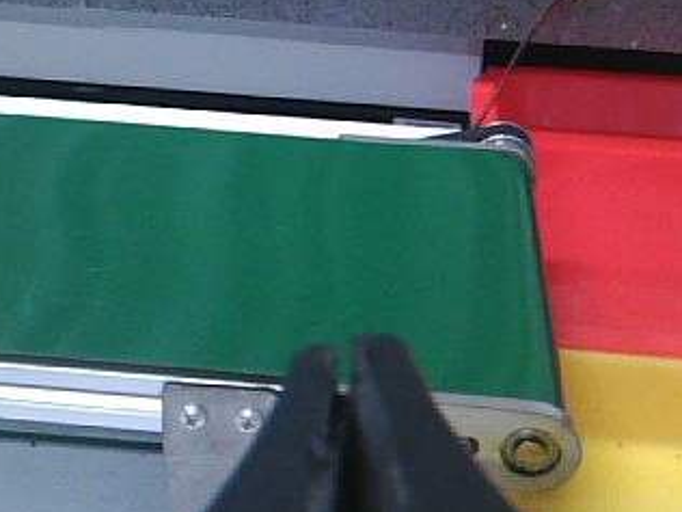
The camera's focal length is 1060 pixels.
Distance from the surface at (74, 463) to the surface at (562, 14)? Answer in mm.
About 347 mm.

What's the distance to the surface at (191, 312) from the camera position? Answer in mm.
I'd estimate 322 mm.

Nearer to camera: the surface at (74, 463), or the surface at (670, 446)?
Closer: the surface at (74, 463)

Please tell me whether the surface at (562, 14) or the surface at (413, 327) is farther from the camera.
The surface at (562, 14) is further away.

Which would the camera see as farther away: the surface at (184, 238) or the surface at (89, 135)?
My answer is the surface at (89, 135).

What is the Euclidean distance between the surface at (89, 135) and the surface at (184, 238)? Answer in mm.
I get 87 mm.

